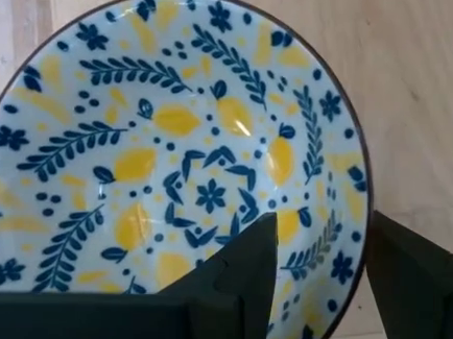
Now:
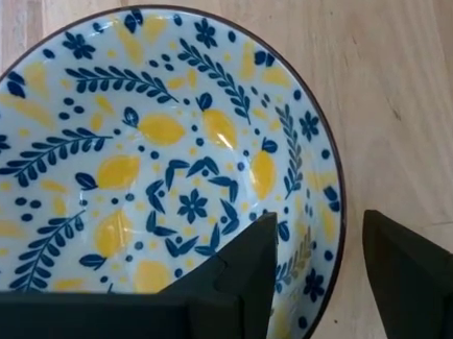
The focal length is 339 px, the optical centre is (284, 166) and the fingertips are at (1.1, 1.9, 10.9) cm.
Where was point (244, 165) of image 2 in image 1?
[261, 152]
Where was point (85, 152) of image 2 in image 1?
[101, 146]
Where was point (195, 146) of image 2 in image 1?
[211, 136]
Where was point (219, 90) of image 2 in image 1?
[234, 76]
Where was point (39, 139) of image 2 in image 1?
[56, 133]
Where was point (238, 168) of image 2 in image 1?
[255, 156]
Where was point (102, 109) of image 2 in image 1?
[117, 101]
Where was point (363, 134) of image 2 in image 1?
[380, 116]
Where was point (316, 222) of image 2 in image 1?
[340, 204]
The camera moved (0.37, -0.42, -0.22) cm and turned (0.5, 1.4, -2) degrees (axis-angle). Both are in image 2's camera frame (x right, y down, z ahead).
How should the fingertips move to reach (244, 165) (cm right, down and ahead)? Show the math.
Same point in image 1: (261, 152)
Lens distortion: small
With the camera's turn undone = (261, 152) rotated by (-0.5, -1.4, 2) degrees = (253, 154)
Shift in y = 154 - 165 = -11 px
Pixels from centre = 154 - 166 = -12 px
Depth = (focal length * move down - pixels from centre * move ahead) / shift = (339 * (-0.42) - (-12) * (-0.22)) / (-11) = (-142.38 - 2.64) / (-11) = -145.02 / (-11) = 13.2 cm
Right of the camera = (x - centre x) * depth / focal length = (244 - 284) * 13.2 / 339 = -1.6 cm
Down from the camera = (y - centre y) * depth / focal length = (165 - 166) * 13.2 / 339 = 0.0 cm
From the fingertips = (right, down, depth) - fingertips = (-1.6, 0.0, 13.2) - (1.1, 1.9, 10.9) = (-2.7, -1.9, 2.3) cm
Between the fingers? no
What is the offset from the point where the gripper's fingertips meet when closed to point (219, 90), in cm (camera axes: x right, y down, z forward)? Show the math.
Same point in image 1: (234, 76)
Lens distortion: small
With the camera's turn undone = (234, 76) rotated by (-0.5, -1.4, 2) degrees = (229, 77)
Shift in y = 77 - 90 = -13 px
Pixels from centre = 77 - 166 = -89 px
Depth = (focal length * move down - pixels from centre * move ahead) / shift = (339 * (-0.42) - (-89) * (-0.22)) / (-13) = (-142.38 - 19.58) / (-13) = -161.96 / (-13) = 12.5 cm
Right of the camera = (x - centre x) * depth / focal length = (219 - 284) * 12.5 / 339 = -2.4 cm
Down from the camera = (y - centre y) * depth / focal length = (90 - 166) * 12.5 / 339 = -2.8 cm
From the fingertips = (right, down, depth) - fingertips = (-2.4, -2.8, 12.5) - (1.1, 1.9, 10.9) = (-3.5, -4.7, 1.6) cm
Between the fingers? no
